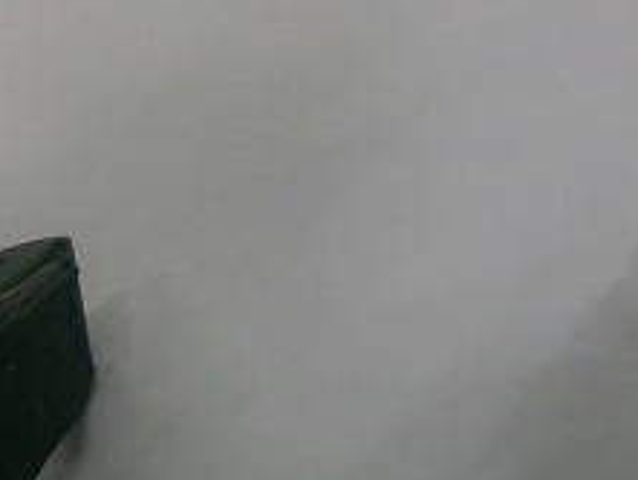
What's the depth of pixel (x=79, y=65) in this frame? It's roughly 125 mm from the lens.
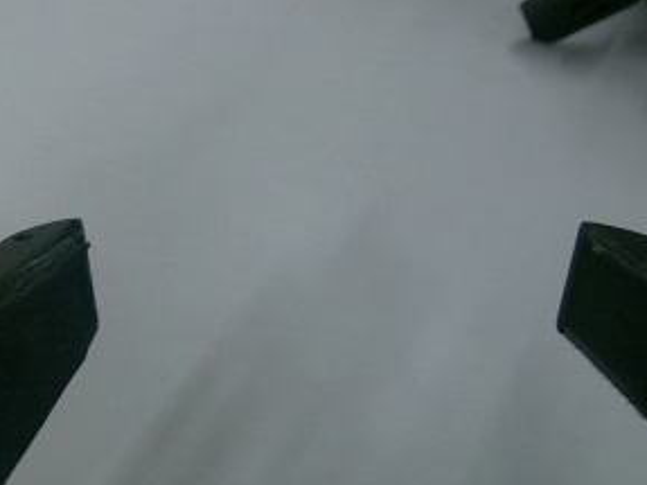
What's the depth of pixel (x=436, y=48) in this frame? It's roughly 231 mm from the lens.
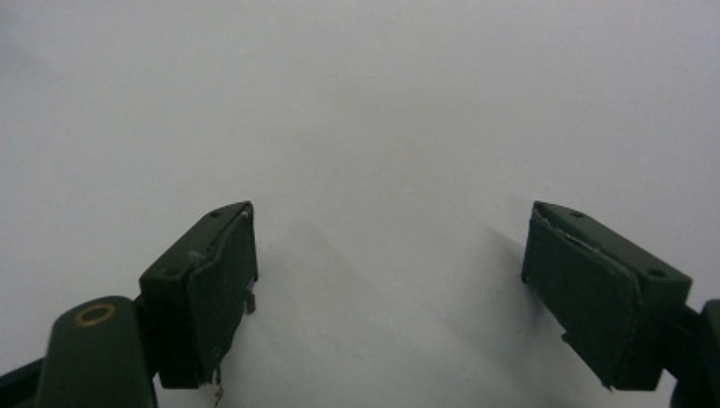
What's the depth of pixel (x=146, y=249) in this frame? It's roughly 119 mm from the lens.
